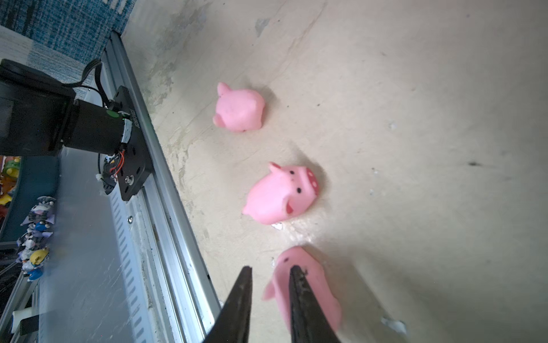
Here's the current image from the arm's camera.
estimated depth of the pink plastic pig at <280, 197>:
11.3 centimeters
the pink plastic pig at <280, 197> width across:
3.3 centimeters
